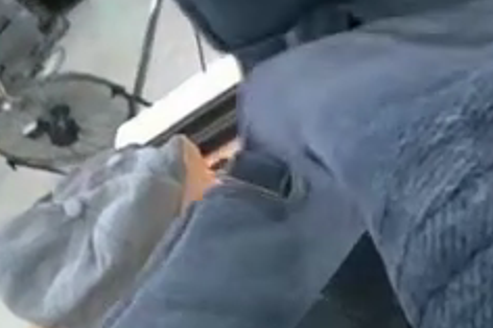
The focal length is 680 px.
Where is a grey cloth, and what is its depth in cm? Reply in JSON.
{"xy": [65, 258], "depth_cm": 56.0}
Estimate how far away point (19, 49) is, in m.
4.887
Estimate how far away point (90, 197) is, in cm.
58.4
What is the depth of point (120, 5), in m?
4.513
